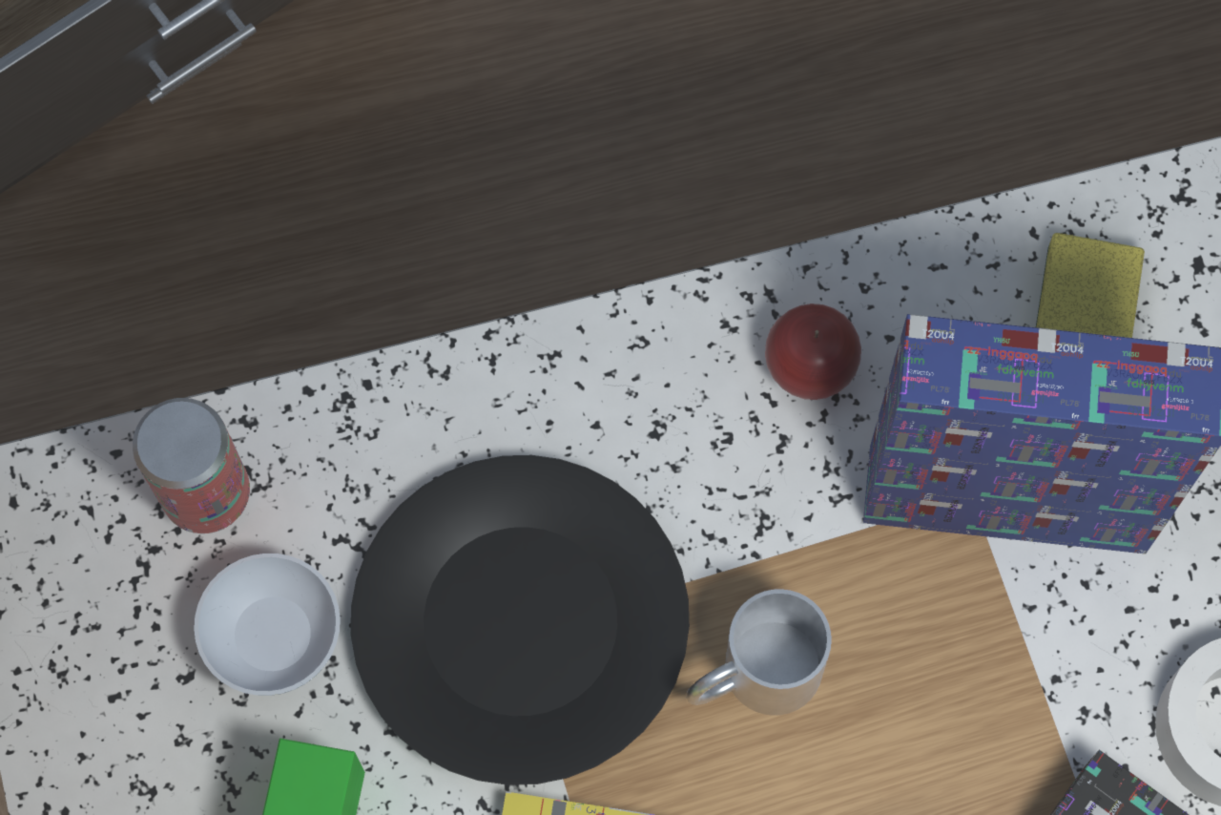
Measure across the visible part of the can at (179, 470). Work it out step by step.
Real size: about 6.4 cm
Edges: (150, 486), (233, 444)
Size in the image = sqrt((233 - 150)^2 + (486 - 444)^2) = 93 px
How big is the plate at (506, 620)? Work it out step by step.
Real size: about 24.2 cm
Edges: (351, 620), (689, 620)
Size in the image = 689 - 351 = 338 px
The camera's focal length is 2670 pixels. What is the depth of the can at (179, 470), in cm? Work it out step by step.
Distance = focal length * real size / size in the image = 2670 * 6.4 / 93 = 183.7 cm
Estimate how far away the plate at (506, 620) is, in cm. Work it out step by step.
Distance = focal length * real size / size in the image = 2670 * 24.2 / 338 = 191.2 cm
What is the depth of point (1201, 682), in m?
1.856
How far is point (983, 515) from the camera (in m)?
1.891
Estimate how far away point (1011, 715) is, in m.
1.898
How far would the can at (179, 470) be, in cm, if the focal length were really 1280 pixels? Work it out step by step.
Distance = focal length * real size / size in the image = 1280 * 6.4 / 93 = 88.1 cm
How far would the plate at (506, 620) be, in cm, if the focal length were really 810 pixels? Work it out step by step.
Distance = focal length * real size / size in the image = 810 * 24.2 / 338 = 58.0 cm
